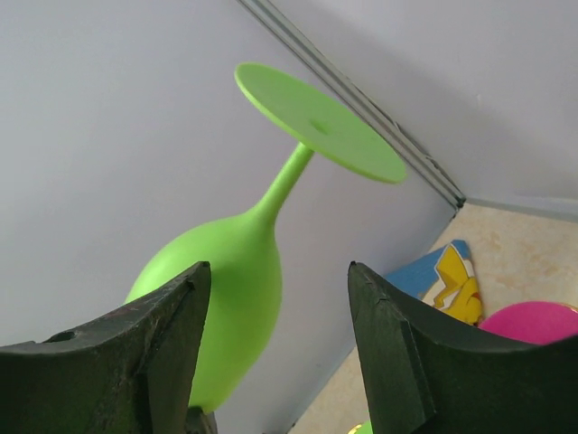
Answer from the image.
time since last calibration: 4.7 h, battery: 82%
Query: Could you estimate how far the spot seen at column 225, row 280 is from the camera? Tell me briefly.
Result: Close to 15.1 centimeters.
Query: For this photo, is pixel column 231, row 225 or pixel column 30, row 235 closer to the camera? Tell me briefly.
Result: It looks like pixel column 231, row 225 is nearer.
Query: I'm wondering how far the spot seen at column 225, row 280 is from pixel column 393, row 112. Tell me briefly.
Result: Looks like 67.1 centimeters.
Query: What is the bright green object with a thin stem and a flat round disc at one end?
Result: A green goblet
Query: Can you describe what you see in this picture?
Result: A bright green stemmed goblet is tilted base-up by the dark gripper fingers, with a pink object and a blue and yellow item on a beige speckled surface beside pale grey walls.
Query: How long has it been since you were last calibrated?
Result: 4.7 hours
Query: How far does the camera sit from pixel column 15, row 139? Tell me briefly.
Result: The depth is 61.7 centimeters.
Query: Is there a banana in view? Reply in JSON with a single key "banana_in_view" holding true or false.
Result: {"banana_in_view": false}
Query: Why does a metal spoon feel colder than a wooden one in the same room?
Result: Metal conducts heat away from your skin faster than wood does.
